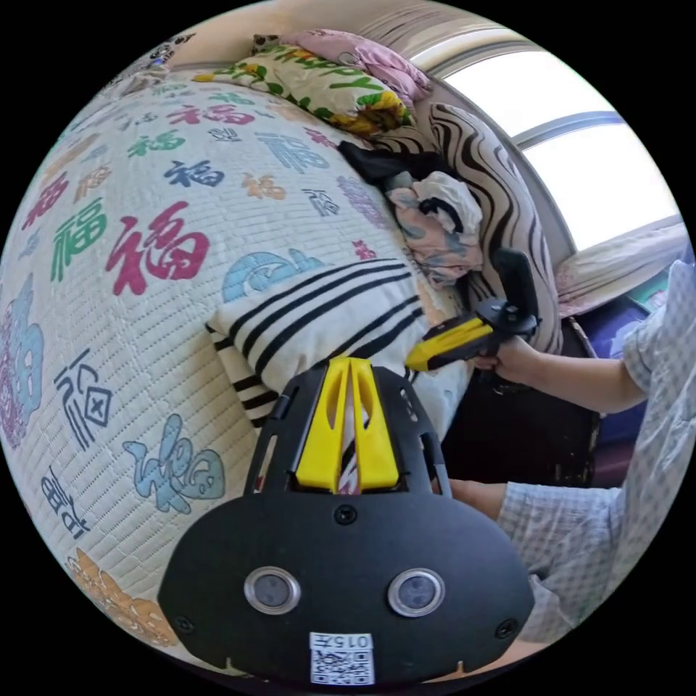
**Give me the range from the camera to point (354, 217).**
35.4cm.

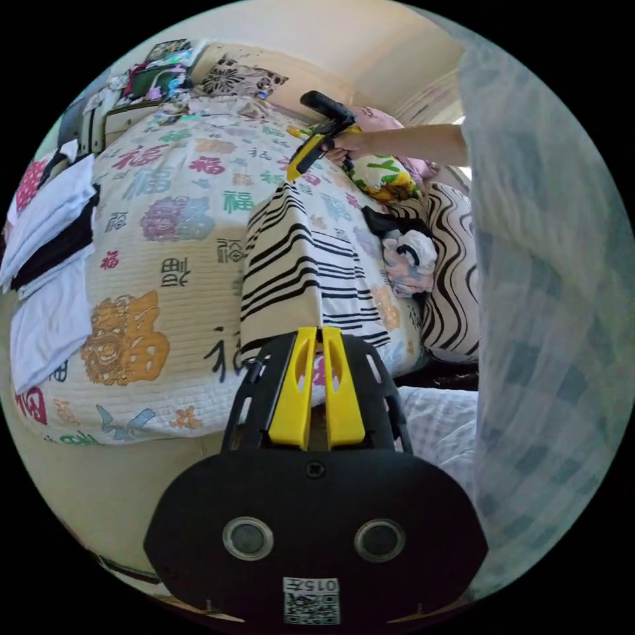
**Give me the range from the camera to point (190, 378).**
26.8cm.

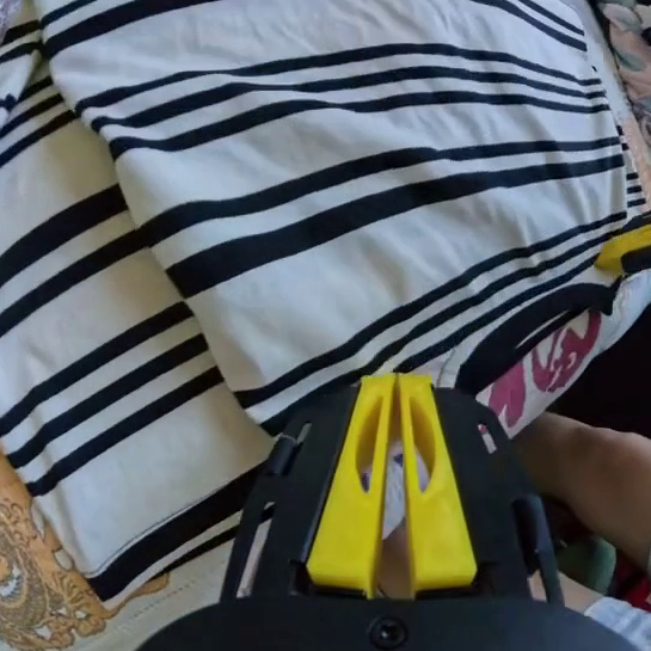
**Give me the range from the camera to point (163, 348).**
14.5cm.

